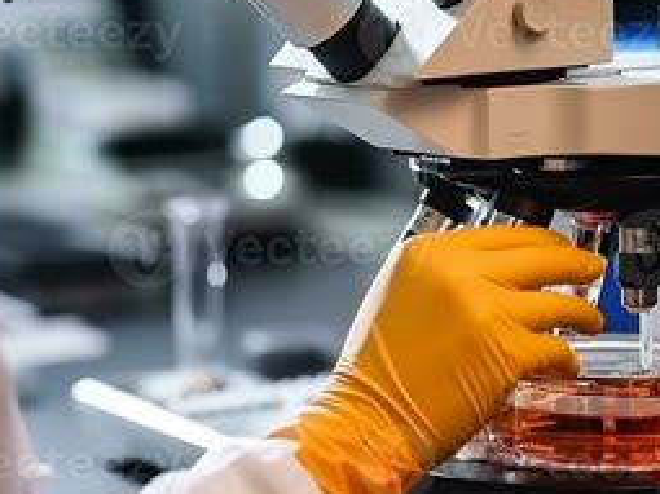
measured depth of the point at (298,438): 4 feet
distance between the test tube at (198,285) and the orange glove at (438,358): 2 feet
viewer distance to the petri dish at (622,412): 4 feet
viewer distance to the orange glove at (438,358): 4 feet
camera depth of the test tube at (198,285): 6 feet
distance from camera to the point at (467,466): 4 feet
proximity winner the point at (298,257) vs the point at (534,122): the point at (534,122)
